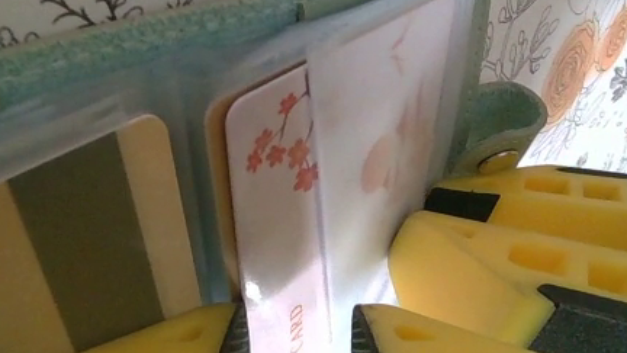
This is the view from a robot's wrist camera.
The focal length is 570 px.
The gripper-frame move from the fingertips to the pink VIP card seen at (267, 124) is 1 cm left, 4 cm up and 0 cm forward.
